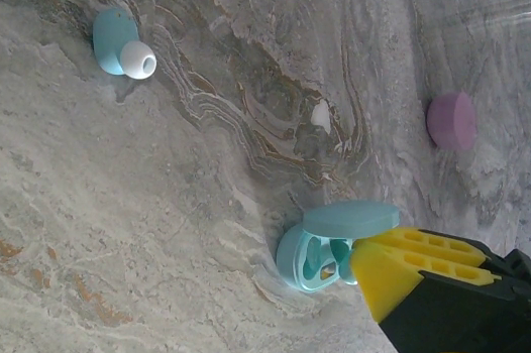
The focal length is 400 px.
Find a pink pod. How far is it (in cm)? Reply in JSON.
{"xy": [451, 120], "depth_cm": 32.5}
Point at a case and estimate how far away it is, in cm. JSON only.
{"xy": [320, 253], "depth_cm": 22.3}
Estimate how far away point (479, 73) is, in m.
0.421
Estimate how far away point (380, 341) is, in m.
0.338
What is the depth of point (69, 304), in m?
0.148
